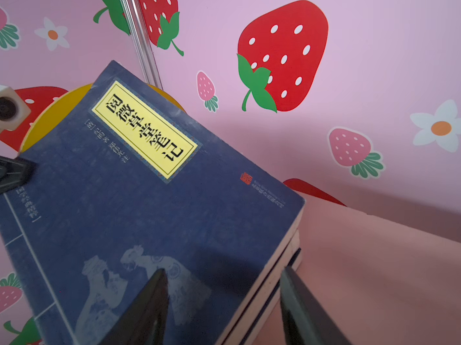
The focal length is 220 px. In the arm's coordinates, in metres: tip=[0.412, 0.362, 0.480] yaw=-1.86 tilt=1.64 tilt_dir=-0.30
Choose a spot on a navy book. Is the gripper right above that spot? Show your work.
Navy book: pixel (141, 197)
Where the gripper would land: (227, 308)
Error right in the picture ~ -0.047 m
Error up in the picture ~ 0.050 m
Picture right, in the arm's axes = (cos(yaw), sin(yaw)) = (cos(-1.86), sin(-1.86)) = (-0.285, -0.958)
Picture up, in the arm's axes = (-sin(yaw), cos(yaw)) = (0.958, -0.285)
Move = error right * picture right + error up * picture up = -0.047 * (-0.285, -0.958) + 0.050 * (0.958, -0.285) = (0.061, 0.031) m
Target = tip + move = (0.412, 0.362) + (0.061, 0.031) = (0.473, 0.393) m
Length of the move = sqrt(0.061**2 + 0.031**2) = 0.068 m
Lined up (within 0.02 m)? 0.068 >= 0.02, so no
